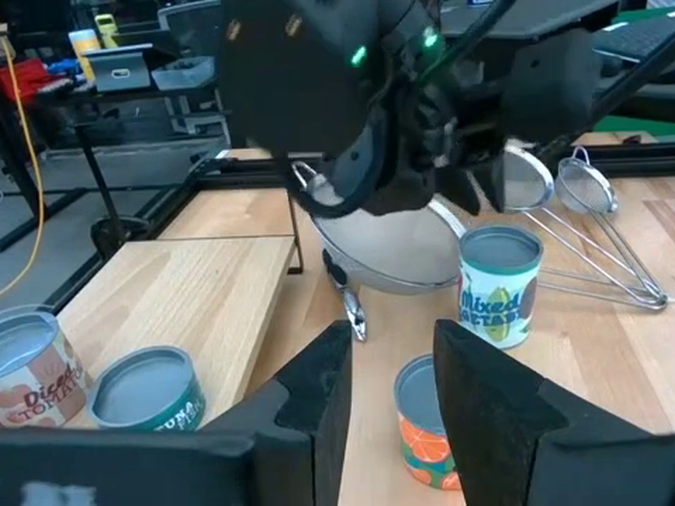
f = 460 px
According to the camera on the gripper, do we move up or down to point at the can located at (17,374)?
down
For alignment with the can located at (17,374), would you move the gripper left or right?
left
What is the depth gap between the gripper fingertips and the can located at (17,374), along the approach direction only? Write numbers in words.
thirteen centimetres
